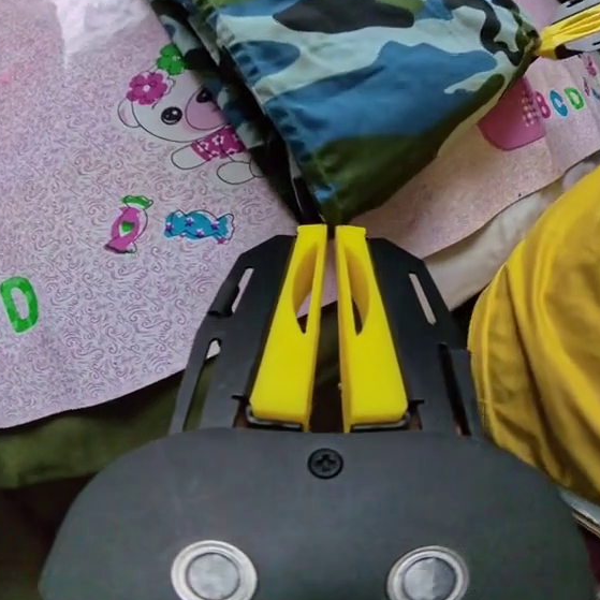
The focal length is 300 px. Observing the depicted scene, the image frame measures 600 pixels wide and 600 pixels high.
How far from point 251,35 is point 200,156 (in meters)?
0.10

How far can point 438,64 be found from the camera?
0.541 ft

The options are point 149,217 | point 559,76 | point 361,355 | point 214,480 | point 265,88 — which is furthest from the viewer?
point 559,76

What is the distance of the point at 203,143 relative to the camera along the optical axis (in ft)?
0.71

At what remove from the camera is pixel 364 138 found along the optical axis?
0.16m

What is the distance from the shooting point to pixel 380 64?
159mm

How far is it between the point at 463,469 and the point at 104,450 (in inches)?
11.67

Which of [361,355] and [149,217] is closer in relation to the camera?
[361,355]

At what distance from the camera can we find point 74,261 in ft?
0.65

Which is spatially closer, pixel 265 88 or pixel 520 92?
pixel 265 88

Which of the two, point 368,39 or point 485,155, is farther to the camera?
point 485,155

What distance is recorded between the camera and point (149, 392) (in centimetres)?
22.9

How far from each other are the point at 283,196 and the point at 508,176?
0.909 ft

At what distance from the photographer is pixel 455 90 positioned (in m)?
0.17

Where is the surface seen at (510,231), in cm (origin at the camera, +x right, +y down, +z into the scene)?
(25.2, -7.1, 29.9)

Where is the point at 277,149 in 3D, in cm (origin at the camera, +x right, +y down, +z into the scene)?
(-2.0, -12.3, 22.7)

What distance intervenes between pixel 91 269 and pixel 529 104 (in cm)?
53.3

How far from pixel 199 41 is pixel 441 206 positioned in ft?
0.90

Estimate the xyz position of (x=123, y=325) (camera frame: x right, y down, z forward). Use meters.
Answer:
(-0.135, 0.025, 0.213)

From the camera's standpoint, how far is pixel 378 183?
0.18 metres

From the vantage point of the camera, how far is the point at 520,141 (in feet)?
0.92

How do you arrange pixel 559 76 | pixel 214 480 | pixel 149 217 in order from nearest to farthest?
pixel 214 480 < pixel 149 217 < pixel 559 76

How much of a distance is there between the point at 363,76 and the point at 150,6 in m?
0.24
